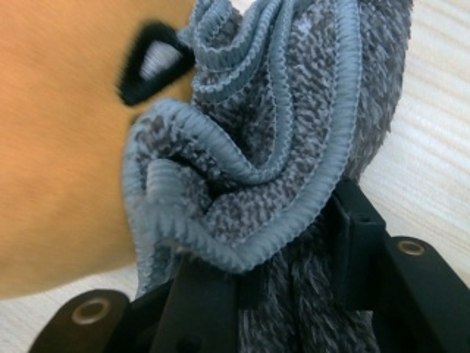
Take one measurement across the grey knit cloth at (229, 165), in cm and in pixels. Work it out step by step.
Real size ≈ 6.7 cm
Endpoints: (124, 154), (357, 179)
Apparent size = √((357 − 124)² + (179 − 154)²) = 234 px
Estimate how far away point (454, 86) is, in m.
0.154
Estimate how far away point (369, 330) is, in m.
0.079
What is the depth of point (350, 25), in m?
0.087
